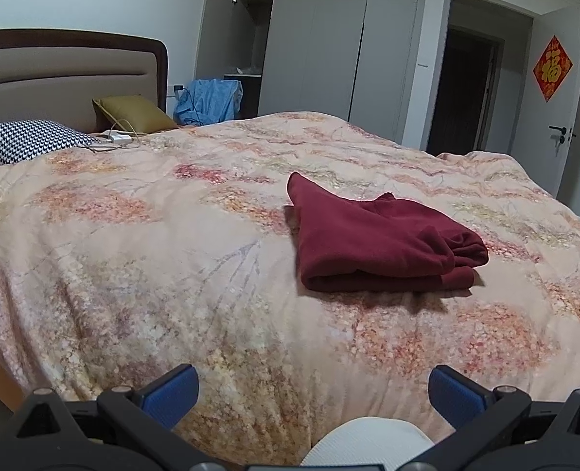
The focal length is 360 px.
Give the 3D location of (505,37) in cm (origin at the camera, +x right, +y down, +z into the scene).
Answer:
(249.1, -249.3, 327.3)

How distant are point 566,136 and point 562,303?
2.258 meters

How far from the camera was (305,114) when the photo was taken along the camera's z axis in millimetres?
1883

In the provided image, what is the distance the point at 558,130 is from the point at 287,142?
6.720 ft

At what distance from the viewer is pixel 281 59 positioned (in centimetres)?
301.6

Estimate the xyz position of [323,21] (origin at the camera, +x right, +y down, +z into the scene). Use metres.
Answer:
(0.260, -1.922, 2.795)

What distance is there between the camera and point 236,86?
109.58 inches

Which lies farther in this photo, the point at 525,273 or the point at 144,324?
the point at 525,273

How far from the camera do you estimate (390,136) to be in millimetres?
3006

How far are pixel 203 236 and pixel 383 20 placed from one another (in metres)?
3.052

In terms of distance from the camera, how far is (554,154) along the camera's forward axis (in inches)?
79.77

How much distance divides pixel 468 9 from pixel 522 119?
1702 millimetres

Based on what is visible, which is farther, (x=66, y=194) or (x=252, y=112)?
(x=252, y=112)

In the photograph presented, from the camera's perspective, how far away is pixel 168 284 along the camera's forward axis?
360 mm

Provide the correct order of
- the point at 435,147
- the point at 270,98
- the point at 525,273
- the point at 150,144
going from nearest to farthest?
the point at 525,273, the point at 150,144, the point at 270,98, the point at 435,147

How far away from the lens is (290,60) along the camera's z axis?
299.8 cm

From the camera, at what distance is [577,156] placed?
214.5 cm

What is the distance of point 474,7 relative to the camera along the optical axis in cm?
267.9

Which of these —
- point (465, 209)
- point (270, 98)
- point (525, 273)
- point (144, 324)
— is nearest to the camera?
point (144, 324)

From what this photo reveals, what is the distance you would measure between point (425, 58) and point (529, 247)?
8.849 ft

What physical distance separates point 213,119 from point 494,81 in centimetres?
338.5

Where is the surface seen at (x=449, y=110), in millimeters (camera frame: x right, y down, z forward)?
(1983, -1647, 4071)

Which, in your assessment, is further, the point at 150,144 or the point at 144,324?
the point at 150,144
